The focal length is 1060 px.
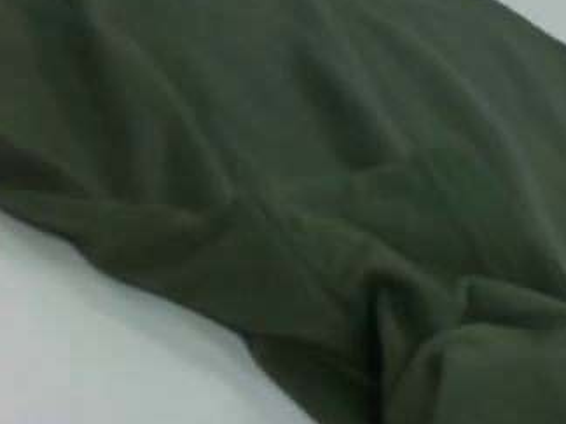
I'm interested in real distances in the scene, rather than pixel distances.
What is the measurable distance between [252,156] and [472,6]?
340 mm

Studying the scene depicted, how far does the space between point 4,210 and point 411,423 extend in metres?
0.143

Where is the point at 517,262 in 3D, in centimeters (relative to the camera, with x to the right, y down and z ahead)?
(7.6, 1.7, 35.2)

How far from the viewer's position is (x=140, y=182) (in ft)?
1.186

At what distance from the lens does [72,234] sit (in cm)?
32.0

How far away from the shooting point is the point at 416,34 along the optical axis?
608 millimetres

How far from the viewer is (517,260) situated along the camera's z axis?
1.156 feet

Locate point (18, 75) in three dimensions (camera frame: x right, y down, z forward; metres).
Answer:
(-0.100, -0.052, 0.401)

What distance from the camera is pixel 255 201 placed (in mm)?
310

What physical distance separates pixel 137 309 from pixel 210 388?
0.116 ft

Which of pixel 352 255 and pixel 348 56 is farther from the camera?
pixel 348 56

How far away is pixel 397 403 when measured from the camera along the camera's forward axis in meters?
0.283

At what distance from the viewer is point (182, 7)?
0.524 meters

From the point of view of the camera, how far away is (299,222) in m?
0.307

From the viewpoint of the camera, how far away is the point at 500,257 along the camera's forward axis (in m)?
0.350

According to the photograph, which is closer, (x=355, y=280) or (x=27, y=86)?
(x=355, y=280)

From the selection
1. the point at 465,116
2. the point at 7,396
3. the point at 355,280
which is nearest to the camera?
the point at 7,396

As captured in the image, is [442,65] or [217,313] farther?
[442,65]

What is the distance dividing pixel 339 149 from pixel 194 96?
0.212 feet

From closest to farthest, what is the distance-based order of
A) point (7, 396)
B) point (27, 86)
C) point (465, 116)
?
point (7, 396) < point (27, 86) < point (465, 116)

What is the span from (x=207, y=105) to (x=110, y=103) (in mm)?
55

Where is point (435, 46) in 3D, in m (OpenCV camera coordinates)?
(0.085, -0.093, 0.606)

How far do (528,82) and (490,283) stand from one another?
32.8 centimetres
